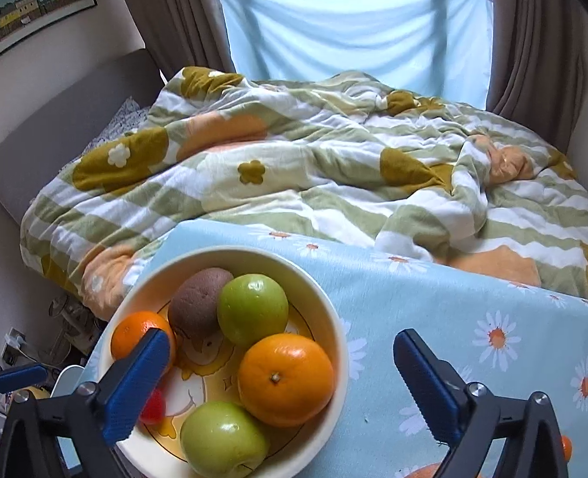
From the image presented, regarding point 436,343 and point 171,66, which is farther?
point 171,66

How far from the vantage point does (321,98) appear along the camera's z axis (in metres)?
0.75

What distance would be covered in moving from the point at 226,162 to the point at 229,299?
520 mm

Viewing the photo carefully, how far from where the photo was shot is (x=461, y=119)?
71.8cm

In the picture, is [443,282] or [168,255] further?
[168,255]

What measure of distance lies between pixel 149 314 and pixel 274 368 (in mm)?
112

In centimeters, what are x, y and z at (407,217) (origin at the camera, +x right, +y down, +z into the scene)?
(18.1, -3.6, 40.2)

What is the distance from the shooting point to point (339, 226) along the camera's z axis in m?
0.47

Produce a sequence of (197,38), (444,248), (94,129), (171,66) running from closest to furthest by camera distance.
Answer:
(444,248), (94,129), (197,38), (171,66)

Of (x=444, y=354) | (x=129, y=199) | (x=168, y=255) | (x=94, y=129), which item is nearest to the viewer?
(x=444, y=354)

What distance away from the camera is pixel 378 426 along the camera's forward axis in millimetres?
148

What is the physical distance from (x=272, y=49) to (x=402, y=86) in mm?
678

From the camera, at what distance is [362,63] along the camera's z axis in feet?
3.50

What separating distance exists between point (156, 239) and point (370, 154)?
53.7 centimetres

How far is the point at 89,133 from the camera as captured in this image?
2.830ft

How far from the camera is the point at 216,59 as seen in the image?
1.09 meters

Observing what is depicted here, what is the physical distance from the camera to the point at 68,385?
154 millimetres

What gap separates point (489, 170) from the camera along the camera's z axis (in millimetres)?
531

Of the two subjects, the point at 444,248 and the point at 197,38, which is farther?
the point at 197,38

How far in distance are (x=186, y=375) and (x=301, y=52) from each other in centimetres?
141.4

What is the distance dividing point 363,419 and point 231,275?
0.15 m

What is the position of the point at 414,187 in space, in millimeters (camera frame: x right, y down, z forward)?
(257, -113, 526)

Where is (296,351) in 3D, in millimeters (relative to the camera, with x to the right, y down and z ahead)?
(2, 63, 142)
